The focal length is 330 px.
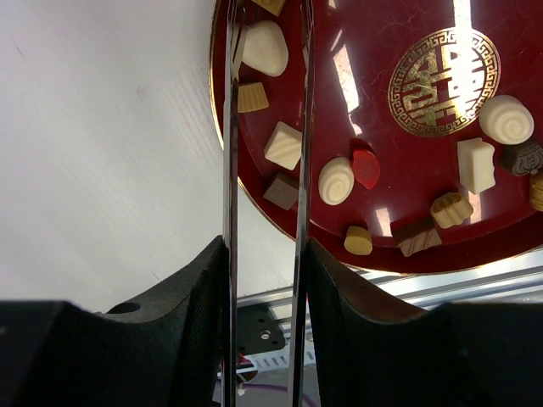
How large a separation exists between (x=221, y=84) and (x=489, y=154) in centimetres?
18.4

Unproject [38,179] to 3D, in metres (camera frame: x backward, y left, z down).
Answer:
(-0.284, 0.202, -0.022)

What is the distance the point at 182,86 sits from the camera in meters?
0.23

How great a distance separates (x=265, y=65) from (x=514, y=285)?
1.008 ft

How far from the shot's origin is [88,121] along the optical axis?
25.2 centimetres

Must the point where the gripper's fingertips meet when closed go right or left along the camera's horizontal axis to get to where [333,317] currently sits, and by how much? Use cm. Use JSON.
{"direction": "right", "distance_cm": 1.8}

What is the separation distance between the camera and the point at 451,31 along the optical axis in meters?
0.20

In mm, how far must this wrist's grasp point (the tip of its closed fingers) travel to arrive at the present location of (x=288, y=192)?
107

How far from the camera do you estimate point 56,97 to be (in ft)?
0.80

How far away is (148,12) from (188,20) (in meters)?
0.03

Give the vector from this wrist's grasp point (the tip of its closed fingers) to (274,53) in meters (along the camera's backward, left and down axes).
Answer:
(-0.053, -0.005, -0.110)

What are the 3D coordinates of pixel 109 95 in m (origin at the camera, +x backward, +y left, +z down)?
(-0.240, 0.119, -0.080)

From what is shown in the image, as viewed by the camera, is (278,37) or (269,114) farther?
(269,114)

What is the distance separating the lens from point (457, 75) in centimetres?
21.4

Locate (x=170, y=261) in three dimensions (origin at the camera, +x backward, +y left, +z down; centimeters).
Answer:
(-32.8, 10.1, 5.6)

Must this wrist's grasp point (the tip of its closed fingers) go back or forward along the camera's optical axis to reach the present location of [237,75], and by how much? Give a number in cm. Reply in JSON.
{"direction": "forward", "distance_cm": 6.5}

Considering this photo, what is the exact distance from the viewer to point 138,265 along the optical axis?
33.4cm

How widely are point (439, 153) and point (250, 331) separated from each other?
263 millimetres

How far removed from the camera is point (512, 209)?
265 millimetres

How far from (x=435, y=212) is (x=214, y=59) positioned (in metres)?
0.19

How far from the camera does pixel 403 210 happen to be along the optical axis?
27.4 cm

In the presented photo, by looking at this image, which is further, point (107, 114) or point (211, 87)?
point (107, 114)

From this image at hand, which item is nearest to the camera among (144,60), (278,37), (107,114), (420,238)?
(278,37)

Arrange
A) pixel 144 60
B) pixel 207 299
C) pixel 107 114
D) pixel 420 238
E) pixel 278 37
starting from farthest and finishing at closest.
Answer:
1. pixel 420 238
2. pixel 107 114
3. pixel 144 60
4. pixel 278 37
5. pixel 207 299

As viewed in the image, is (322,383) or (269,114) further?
(269,114)

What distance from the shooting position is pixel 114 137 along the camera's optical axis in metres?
0.26

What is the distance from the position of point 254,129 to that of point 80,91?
0.426ft
